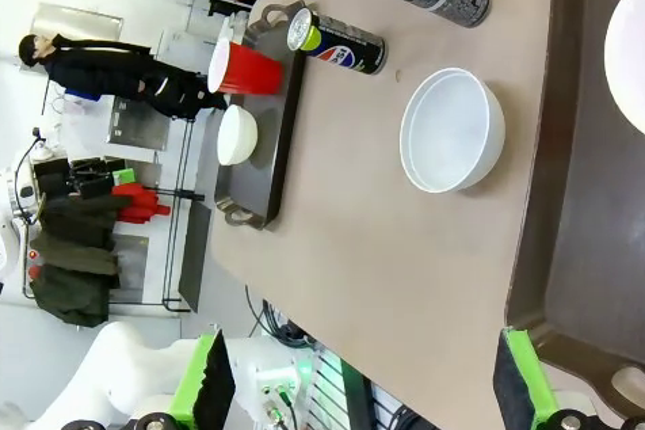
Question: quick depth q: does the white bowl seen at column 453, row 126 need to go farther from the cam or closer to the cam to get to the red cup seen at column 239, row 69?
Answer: Farther.

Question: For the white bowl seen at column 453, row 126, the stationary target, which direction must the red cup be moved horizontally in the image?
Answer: Right.

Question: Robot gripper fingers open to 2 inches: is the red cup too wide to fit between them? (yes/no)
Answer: Yes.

